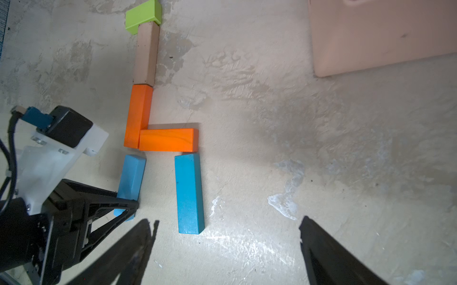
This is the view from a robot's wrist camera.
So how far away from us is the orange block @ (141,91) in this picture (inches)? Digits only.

9.4

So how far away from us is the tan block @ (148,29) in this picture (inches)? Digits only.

9.7

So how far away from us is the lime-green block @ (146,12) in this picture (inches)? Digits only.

9.9

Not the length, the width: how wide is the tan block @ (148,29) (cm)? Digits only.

3.3

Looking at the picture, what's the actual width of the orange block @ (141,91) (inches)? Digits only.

1.2

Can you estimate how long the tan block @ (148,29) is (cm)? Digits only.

9.3

